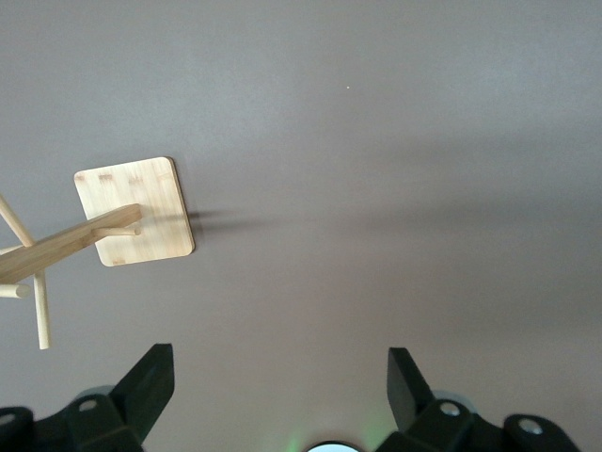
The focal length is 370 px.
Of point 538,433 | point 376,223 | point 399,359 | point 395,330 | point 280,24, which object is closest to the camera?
point 538,433

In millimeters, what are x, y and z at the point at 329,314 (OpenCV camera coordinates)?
(44, 144, 621)

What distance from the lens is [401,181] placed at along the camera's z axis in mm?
555

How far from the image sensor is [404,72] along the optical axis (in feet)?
1.683

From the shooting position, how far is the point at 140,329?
64.8 centimetres

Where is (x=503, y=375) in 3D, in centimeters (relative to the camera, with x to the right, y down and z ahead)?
(35.1, 25.5, 63.5)

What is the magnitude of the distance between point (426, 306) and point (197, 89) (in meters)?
0.498

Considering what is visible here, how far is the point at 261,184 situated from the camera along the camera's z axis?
1.859 feet

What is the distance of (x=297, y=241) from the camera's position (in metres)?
0.589

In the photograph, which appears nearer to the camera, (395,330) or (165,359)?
(165,359)

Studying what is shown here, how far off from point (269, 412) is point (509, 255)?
0.506 meters

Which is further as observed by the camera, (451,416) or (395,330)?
(395,330)

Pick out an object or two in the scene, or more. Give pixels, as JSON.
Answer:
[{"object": "peg stand", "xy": [132, 227]}]

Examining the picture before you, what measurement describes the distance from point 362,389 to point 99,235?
502mm

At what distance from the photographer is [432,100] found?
0.521 metres

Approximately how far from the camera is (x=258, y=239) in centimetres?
59.1

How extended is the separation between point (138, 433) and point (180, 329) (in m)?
0.553

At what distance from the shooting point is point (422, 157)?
1.783ft
